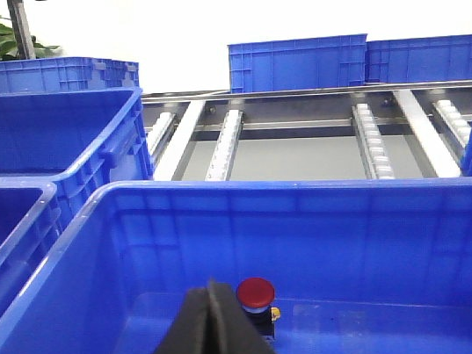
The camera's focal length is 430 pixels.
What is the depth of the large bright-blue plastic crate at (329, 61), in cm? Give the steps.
Actual size ≈ 41.6 cm
Edge pixels: (230, 69), (364, 59)
Size in pixels = sqrt((364 - 230)^2 + (69 - 59)^2) = 134 px
Depth = focal length * actual size / size in pixels = 430 * 41.6 / 134 = 133.5 cm
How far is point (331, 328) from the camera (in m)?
0.477
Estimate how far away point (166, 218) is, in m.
0.481
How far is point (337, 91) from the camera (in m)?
1.061
